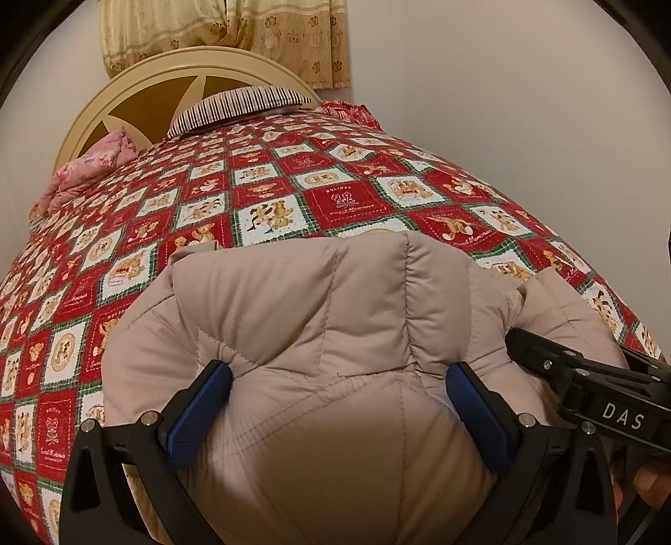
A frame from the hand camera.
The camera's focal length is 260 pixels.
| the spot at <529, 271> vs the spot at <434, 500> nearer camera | spot at <434, 500> |
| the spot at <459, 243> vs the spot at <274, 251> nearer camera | spot at <274, 251> |
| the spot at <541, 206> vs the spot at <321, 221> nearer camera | spot at <321, 221> |
